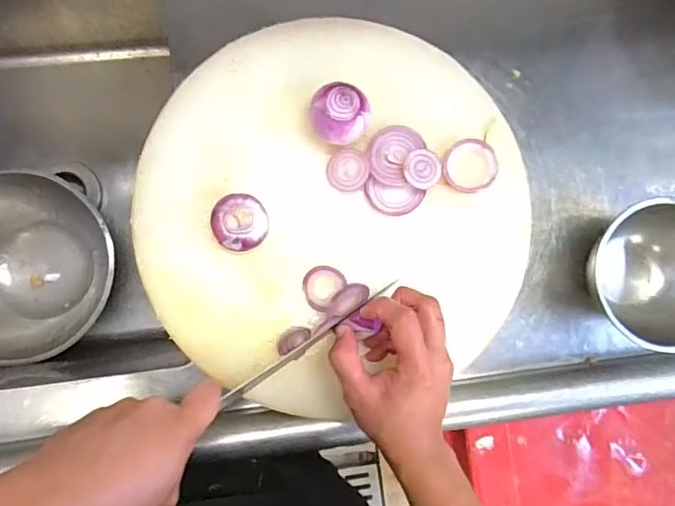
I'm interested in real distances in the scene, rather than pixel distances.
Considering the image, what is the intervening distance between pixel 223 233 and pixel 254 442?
0.682 ft

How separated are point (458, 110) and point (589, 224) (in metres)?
0.221

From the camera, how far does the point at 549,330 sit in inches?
22.44

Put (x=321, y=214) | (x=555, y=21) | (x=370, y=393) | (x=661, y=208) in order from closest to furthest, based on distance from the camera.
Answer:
(x=370, y=393) < (x=321, y=214) < (x=661, y=208) < (x=555, y=21)

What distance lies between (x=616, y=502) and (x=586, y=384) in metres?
0.441

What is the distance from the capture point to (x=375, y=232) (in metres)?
0.481

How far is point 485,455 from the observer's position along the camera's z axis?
80.5cm

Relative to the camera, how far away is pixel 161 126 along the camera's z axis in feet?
1.464

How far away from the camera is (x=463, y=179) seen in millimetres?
474

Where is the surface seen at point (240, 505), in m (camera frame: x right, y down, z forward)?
(-0.086, 0.224, 0.450)

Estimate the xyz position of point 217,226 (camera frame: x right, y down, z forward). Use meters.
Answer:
(-0.103, -0.023, 0.433)

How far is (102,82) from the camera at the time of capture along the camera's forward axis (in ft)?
2.979

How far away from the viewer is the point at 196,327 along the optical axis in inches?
17.50

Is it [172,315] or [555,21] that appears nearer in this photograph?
[172,315]

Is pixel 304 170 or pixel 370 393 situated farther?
pixel 304 170

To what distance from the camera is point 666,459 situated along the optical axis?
0.857 meters

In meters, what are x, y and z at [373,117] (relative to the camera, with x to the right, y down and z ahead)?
(0.033, -0.127, 0.478)

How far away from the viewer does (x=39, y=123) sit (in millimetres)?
894

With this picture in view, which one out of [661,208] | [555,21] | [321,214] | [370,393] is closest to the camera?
[370,393]

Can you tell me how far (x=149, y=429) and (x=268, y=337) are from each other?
0.141m

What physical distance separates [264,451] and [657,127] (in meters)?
0.561

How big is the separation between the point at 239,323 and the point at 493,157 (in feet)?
0.913

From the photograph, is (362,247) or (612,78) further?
(612,78)
